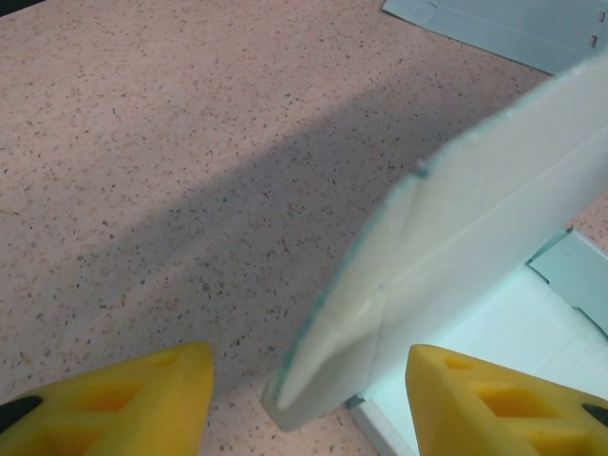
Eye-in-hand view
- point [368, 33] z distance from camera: 0.345 m
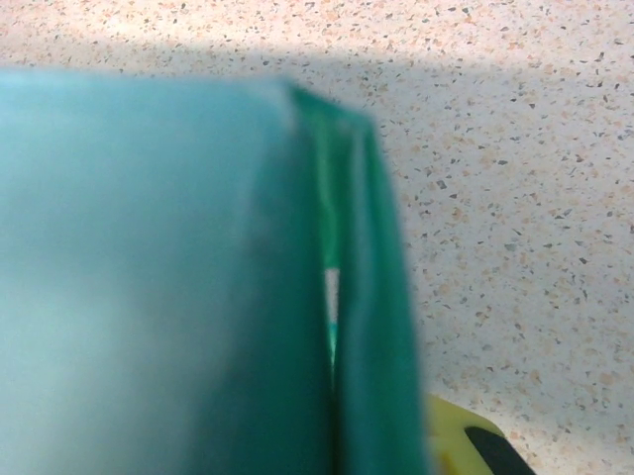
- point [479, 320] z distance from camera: 0.159 m
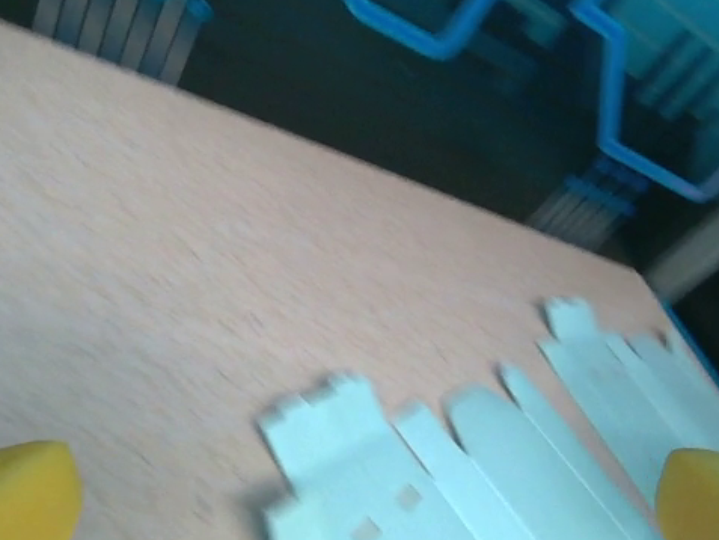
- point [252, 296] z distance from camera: 0.433 m
